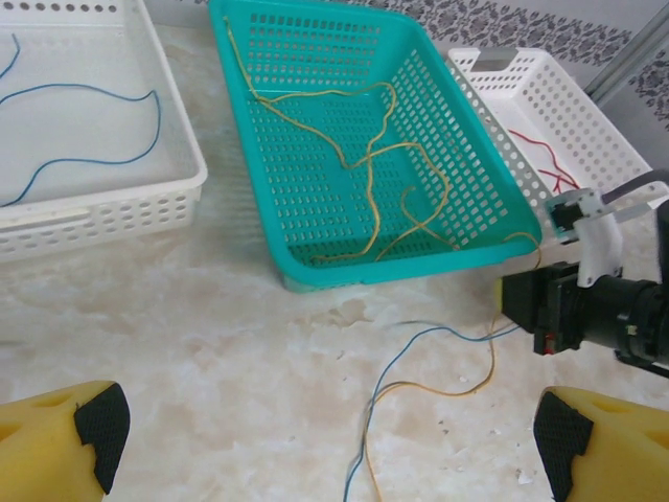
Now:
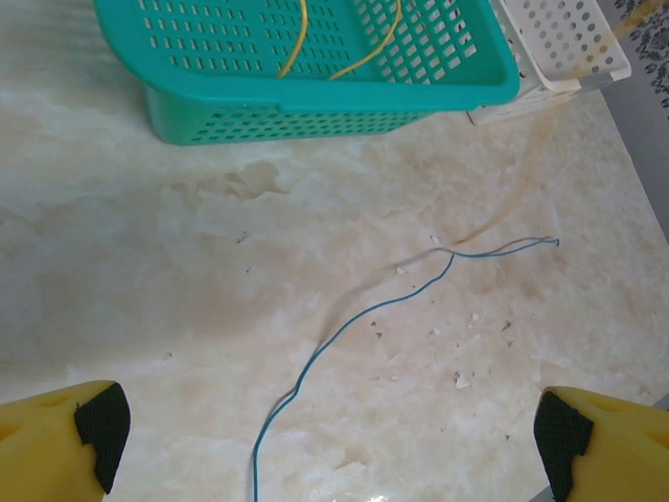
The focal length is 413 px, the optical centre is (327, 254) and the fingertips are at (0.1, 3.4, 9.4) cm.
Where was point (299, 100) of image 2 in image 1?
[375, 276]
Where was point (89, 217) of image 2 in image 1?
[246, 343]
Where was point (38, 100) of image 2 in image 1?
[219, 272]
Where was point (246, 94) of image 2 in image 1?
[342, 277]
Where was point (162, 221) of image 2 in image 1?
[289, 344]
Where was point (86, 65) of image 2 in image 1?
[244, 246]
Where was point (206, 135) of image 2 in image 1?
[317, 288]
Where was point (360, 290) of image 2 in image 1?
[429, 395]
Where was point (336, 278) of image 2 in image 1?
[409, 385]
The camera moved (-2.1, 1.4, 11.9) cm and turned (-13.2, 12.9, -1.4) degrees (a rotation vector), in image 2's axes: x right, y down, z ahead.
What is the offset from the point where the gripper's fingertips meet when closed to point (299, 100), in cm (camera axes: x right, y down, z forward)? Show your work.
In image 1: (375, 276)
Lens distortion: small
Corrected for the turn = (375, 276) rotated by (13.2, -12.9, 1.4) degrees = (282, 180)
Shift in y = 180 - 100 = 80 px
Pixels from centre = 180 - 254 = -74 px
Depth = (focal length · move down - pixels from centre · move ahead) / shift = (413 · 1.4 - (-74) · 11.9) / 80 = (578.2 - (-880.6)) / 80 = 1458.8 / 80 = 18.2 cm
Right of the camera = (x - centre x) · depth / focal length = (299 - 327) · 18.2 / 413 = -1.2 cm
Down from the camera = (y - centre y) · depth / focal length = (100 - 254) · 18.2 / 413 = -6.8 cm
From the fingertips = (right, down, depth) - fingertips = (-1.2, -6.8, 18.2) - (0.1, 3.4, 9.4) = (-1.3, -10.2, 8.8) cm
If I closed now, would that point be between the fingertips? no
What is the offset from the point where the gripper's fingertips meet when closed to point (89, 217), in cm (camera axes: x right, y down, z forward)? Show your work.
In image 1: (246, 343)
Lens distortion: small
Corrected for the turn = (246, 343) rotated by (13.2, -12.9, 1.4) degrees = (145, 246)
Shift in x = 145 - 89 = 56 px
Pixels from centre = 145 - 327 = -182 px
Depth = (focal length · move right - pixels from centre · move ahead) / shift = (413 · (-2.1) - (-182) · 11.9) / 56 = (-867.3 - (-2165.8)) / 56 = 1298.5 / 56 = 23.2 cm
Right of the camera = (x - centre x) · depth / focal length = (89 - 327) · 23.2 / 413 = -13.4 cm
Down from the camera = (y - centre y) · depth / focal length = (217 - 254) · 23.2 / 413 = -2.1 cm
From the fingertips = (right, down, depth) - fingertips = (-13.4, -2.1, 23.2) - (0.1, 3.4, 9.4) = (-13.5, -5.5, 13.8) cm
If I closed now, would that point be between the fingertips? no
